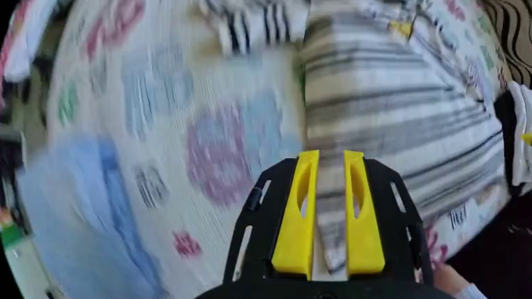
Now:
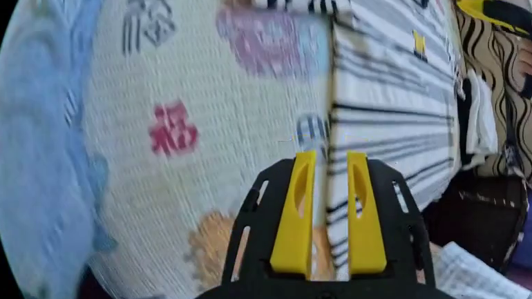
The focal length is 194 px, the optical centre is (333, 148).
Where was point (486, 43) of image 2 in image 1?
[527, 35]
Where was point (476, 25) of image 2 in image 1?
[510, 16]
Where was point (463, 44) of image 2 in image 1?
[502, 43]
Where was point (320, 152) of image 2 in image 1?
hidden
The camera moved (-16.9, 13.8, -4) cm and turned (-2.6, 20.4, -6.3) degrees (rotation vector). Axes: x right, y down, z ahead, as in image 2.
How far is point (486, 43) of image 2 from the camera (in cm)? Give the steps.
Match in image 1: (527, 35)
Lens distortion: too large to triangulate
Depth by eye ≈ 72.2 cm
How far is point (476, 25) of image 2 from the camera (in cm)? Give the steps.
Match in image 1: (510, 16)
Lens distortion: too large to triangulate
Depth by eye ≈ 72.1 cm
